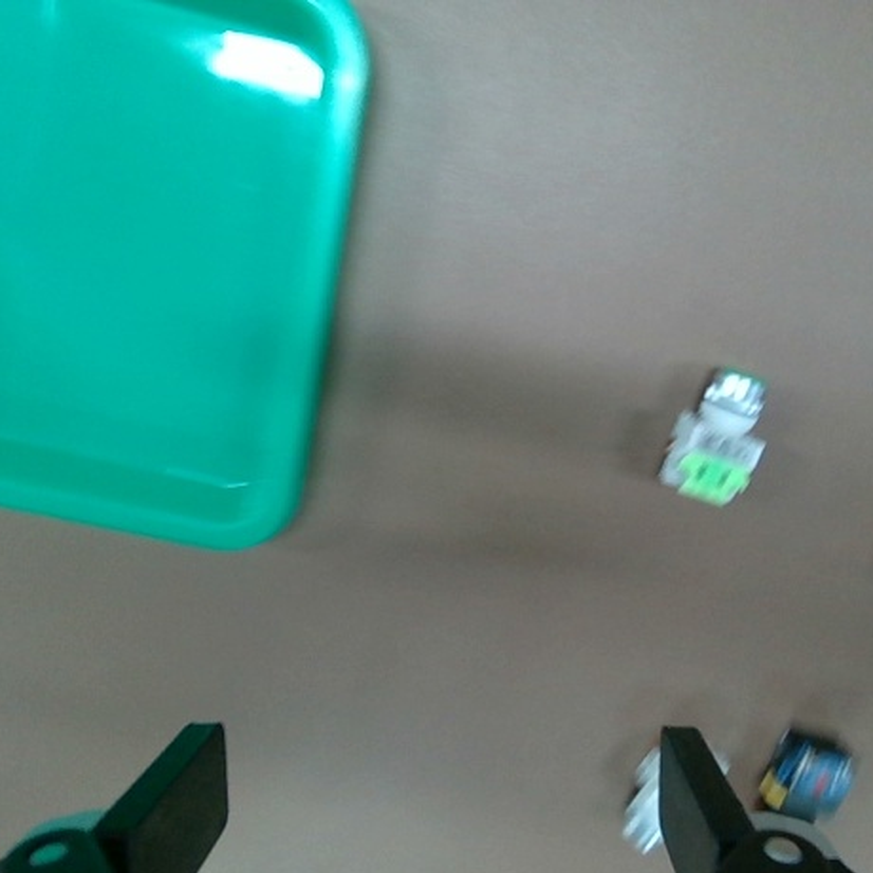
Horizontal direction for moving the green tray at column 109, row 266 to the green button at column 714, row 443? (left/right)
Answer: right
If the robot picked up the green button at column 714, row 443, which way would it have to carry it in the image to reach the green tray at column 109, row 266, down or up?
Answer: up
